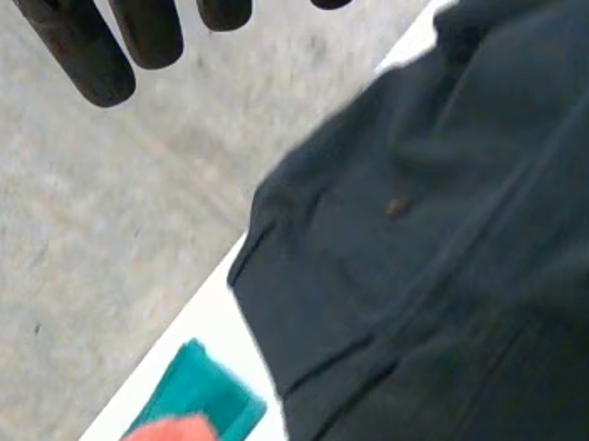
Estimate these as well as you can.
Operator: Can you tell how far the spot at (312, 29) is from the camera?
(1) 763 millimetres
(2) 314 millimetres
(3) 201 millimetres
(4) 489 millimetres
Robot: (1) 763 millimetres
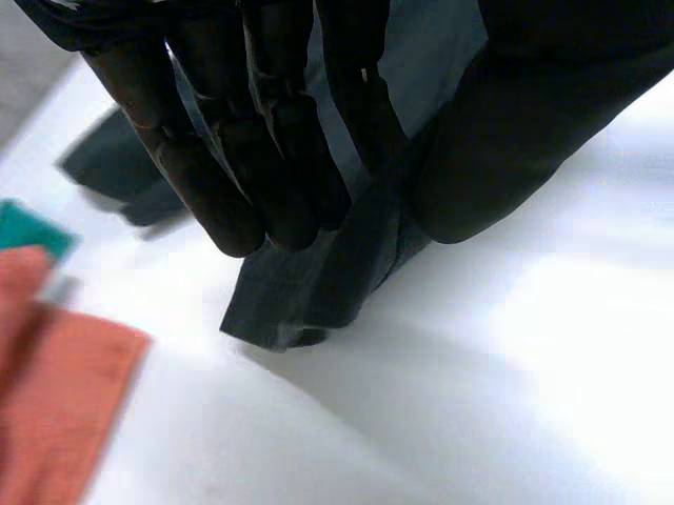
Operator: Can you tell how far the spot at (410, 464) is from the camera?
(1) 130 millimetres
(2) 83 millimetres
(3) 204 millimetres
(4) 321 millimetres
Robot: (3) 204 millimetres
